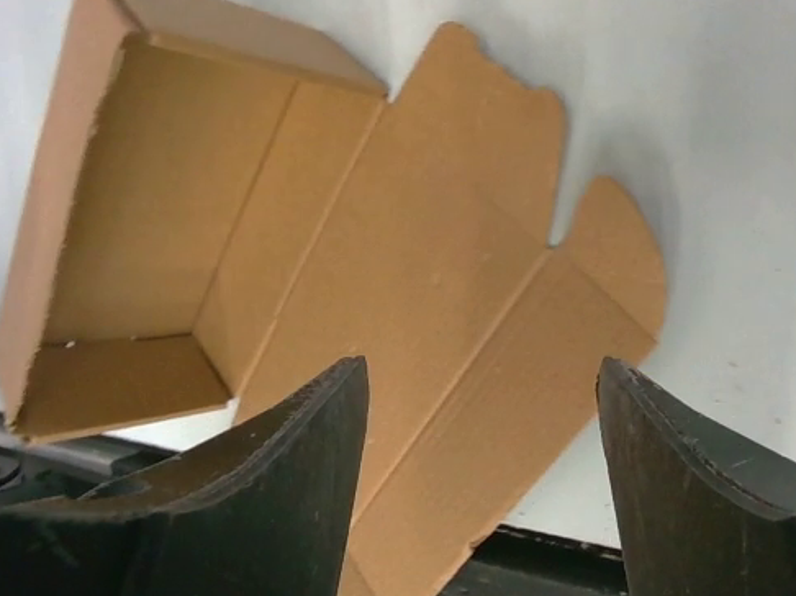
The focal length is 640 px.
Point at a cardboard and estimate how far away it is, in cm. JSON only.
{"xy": [241, 221], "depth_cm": 30.9}
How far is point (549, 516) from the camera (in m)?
0.241
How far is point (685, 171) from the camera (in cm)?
20.1
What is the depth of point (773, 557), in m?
0.058
